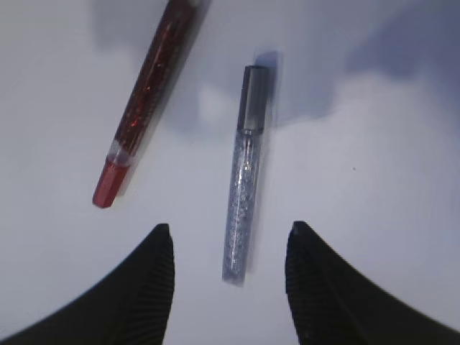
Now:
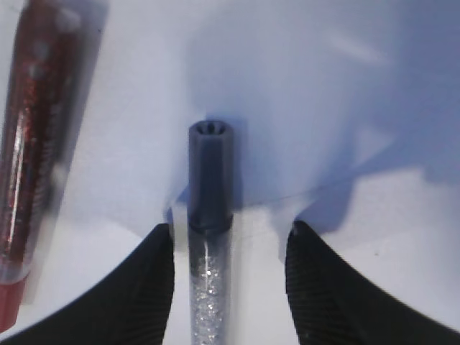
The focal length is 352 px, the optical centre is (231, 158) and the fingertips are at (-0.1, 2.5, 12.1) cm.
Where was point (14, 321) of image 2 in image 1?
[111, 203]
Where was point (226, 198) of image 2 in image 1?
[261, 113]
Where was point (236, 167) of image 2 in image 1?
[270, 97]
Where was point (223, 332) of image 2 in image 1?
[248, 215]
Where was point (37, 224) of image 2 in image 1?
[146, 126]
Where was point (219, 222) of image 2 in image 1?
[255, 128]
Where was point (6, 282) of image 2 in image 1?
[117, 163]
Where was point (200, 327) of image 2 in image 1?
[234, 206]
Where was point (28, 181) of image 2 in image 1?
[151, 91]
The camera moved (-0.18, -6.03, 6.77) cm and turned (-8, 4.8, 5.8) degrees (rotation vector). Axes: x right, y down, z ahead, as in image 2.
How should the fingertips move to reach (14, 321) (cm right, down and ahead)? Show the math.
In image 1: (111, 203)
Lens distortion: small
With the camera's turn undone = (111, 203) rotated by (8, -4.8, -5.8) degrees = (81, 168)
Shift in y = 168 - 321 = -153 px
Pixels from centre = 168 - 158 = 10 px
Depth = (focal length * move down - pixels from centre * move ahead) / shift = (352 * (-6.03) - 10 * 6.77) / (-153) = (-2122.56 - 67.7) / (-153) = -2190.26 / (-153) = 14.3 cm
Right of the camera = (x - centre x) * depth / focal length = (14 - 231) * 14.3 / 352 = -8.8 cm
Down from the camera = (y - centre y) * depth / focal length = (321 - 158) * 14.3 / 352 = 6.6 cm
From the fingertips = (right, down, depth) - fingertips = (-8.8, 6.6, 14.3) - (-0.1, 2.5, 12.1) = (-8.7, 4.1, 2.2) cm
Between the fingers? no
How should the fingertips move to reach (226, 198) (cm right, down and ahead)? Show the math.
In image 1: (261, 113)
Lens distortion: small
With the camera's turn undone = (261, 113) rotated by (8, -4.8, -5.8) degrees = (225, 61)
Shift in y = 61 - 198 = -137 px
Pixels from centre = 61 - 158 = -97 px
Depth = (focal length * move down - pixels from centre * move ahead) / shift = (352 * (-6.03) - (-97) * 6.77) / (-137) = (-2122.56 - (-656.69)) / (-137) = -1465.87 / (-137) = 10.7 cm
Right of the camera = (x - centre x) * depth / focal length = (226 - 231) * 10.7 / 352 = -0.2 cm
Down from the camera = (y - centre y) * depth / focal length = (198 - 158) * 10.7 / 352 = 1.2 cm
From the fingertips = (right, down, depth) - fingertips = (-0.2, 1.2, 10.7) - (-0.1, 2.5, 12.1) = (-0.1, -1.3, -1.4) cm
Between the fingers? no
